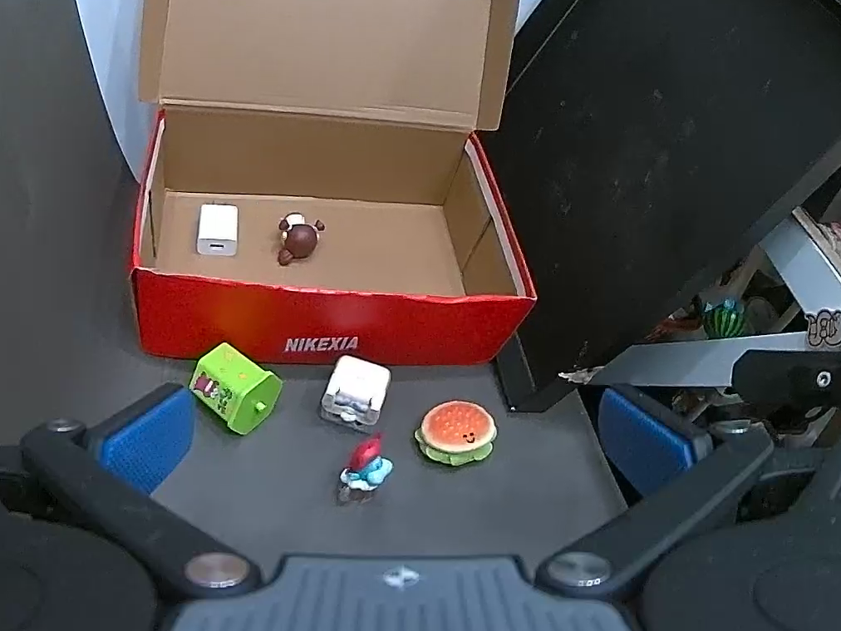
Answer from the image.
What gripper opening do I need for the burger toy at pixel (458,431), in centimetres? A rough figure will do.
6 cm.

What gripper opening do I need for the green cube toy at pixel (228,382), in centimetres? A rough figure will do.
7 cm.

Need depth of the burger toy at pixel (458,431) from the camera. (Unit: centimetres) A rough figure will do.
46 cm.

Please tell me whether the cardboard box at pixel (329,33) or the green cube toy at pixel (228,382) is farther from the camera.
The cardboard box.

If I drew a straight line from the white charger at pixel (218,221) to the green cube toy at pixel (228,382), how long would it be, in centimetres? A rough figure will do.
19 cm.

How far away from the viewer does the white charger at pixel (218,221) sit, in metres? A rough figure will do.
0.58 m.

